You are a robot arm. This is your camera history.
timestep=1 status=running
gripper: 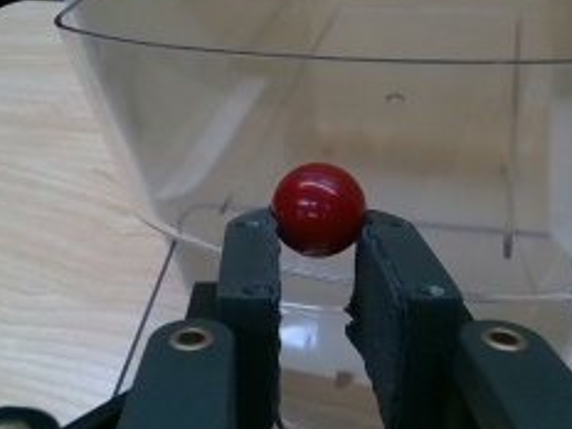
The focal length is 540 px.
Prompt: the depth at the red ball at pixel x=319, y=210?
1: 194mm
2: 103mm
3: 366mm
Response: 2

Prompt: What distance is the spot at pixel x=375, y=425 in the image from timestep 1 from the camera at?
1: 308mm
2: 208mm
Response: 2

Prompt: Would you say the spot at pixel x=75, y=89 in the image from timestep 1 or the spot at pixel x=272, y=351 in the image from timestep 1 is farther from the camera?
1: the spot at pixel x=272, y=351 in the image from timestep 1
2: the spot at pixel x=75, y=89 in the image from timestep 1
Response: 2

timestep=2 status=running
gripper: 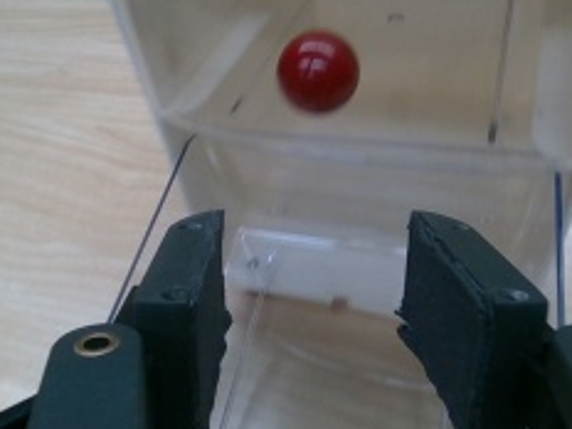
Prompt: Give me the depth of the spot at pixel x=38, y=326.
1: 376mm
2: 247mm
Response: 2

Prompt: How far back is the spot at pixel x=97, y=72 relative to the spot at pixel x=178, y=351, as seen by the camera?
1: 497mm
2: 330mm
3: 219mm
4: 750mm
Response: 2

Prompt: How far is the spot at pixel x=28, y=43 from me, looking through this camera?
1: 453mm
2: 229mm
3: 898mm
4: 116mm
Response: 1

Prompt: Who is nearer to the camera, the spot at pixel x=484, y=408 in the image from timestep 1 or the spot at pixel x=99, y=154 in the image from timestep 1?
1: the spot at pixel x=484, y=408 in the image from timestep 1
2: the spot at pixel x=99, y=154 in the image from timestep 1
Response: 1

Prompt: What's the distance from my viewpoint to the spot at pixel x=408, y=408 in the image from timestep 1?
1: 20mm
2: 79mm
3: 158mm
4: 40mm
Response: 2

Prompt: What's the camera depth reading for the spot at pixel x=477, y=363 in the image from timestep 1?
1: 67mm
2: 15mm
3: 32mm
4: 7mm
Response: 1

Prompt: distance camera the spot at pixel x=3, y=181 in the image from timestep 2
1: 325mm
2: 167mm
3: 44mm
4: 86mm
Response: 1

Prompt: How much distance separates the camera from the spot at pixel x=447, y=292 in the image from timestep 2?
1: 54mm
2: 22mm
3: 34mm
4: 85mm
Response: 4

